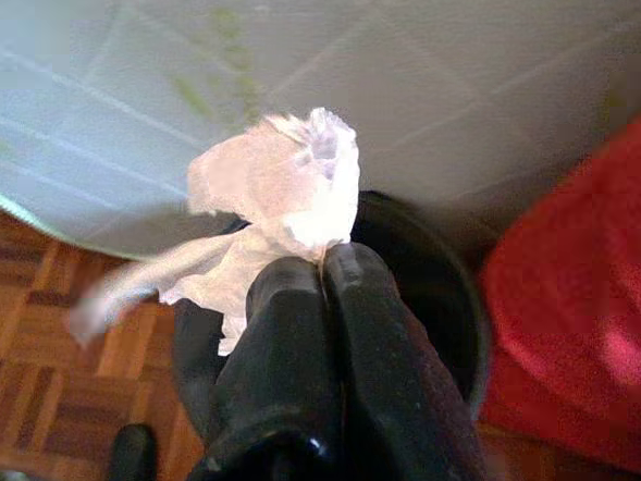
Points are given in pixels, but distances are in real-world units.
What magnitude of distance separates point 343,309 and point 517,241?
0.320m

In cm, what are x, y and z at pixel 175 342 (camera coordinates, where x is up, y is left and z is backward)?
(-9.6, 13.8, -41.5)

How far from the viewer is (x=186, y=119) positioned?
0.372m

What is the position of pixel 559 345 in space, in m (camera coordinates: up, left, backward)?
(-0.079, -0.180, -0.334)

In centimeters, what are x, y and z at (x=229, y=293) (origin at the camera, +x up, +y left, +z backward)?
(-1.5, 2.6, -12.4)

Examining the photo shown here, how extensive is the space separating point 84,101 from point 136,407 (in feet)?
1.663

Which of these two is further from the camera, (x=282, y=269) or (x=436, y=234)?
(x=436, y=234)

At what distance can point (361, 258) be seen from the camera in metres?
0.086

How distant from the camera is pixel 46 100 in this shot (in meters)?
0.370

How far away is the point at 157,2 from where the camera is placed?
0.254 m

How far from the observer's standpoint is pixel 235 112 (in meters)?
0.356

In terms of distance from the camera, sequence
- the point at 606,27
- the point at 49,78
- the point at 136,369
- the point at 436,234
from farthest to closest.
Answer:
the point at 136,369 > the point at 436,234 > the point at 49,78 > the point at 606,27

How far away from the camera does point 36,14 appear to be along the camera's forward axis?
274 millimetres

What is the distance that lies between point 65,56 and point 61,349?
0.587 m

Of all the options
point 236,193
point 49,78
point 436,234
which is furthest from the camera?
point 436,234

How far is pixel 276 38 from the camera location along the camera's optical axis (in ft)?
0.895

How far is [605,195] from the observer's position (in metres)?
0.243

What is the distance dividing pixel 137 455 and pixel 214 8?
0.617 m

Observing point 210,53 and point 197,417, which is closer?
point 210,53

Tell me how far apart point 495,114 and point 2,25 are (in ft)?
1.121

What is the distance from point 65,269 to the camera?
783mm

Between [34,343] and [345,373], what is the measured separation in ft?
2.816

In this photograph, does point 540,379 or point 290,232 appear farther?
point 540,379
